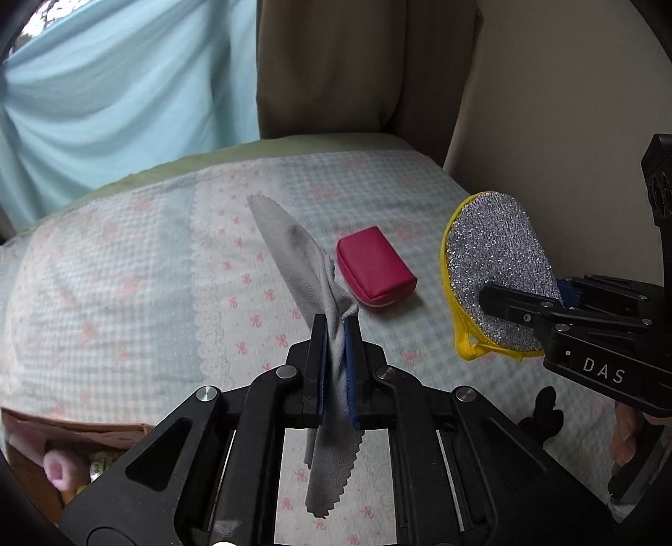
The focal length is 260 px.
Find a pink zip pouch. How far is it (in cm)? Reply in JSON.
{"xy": [374, 271], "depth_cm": 29.8}
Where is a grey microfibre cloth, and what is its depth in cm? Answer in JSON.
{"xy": [306, 268], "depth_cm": 13.6}
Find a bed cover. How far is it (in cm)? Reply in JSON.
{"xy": [148, 292], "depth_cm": 29.0}
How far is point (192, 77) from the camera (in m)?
0.536
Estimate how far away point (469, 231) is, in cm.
15.3
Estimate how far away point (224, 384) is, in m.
0.236
